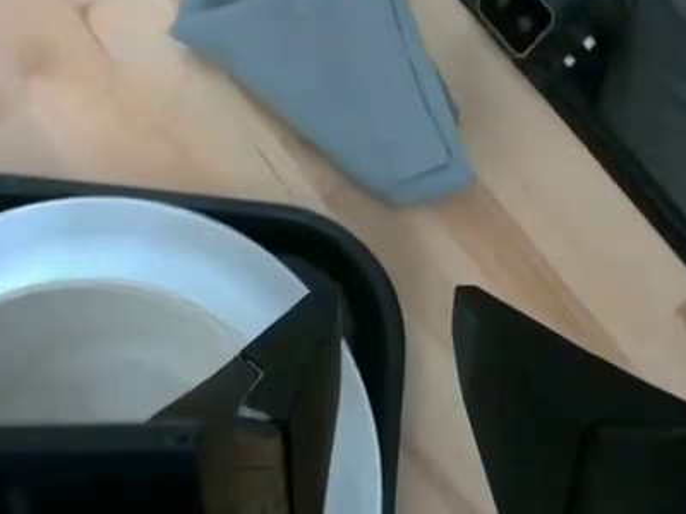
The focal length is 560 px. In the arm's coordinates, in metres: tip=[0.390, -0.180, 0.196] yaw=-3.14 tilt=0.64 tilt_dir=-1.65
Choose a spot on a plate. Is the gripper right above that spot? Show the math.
Plate: pixel (138, 232)
Where the gripper would land: (344, 353)
Error right in the picture ~ -0.110 m
Error up in the picture ~ 0.059 m
Picture right, in the arm's axes = (cos(yaw), sin(yaw)) = (cos(-3.14), sin(-3.14)) = (-1.000, -0.002)
Picture up, in the arm's axes = (-sin(yaw), cos(yaw)) = (0.002, -1.000)
Move = error right * picture right + error up * picture up = -0.110 * (-1.000, -0.002) + 0.059 * (0.002, -1.000) = (0.110, -0.059) m
Target = tip + move = (0.390, -0.180) + (0.110, -0.059) = (0.500, -0.239) m
Distance to move = sqrt(0.110**2 + (-0.059)**2) = 0.125 m
Lined up (within 0.02 m)? 0.125 >= 0.02, so no
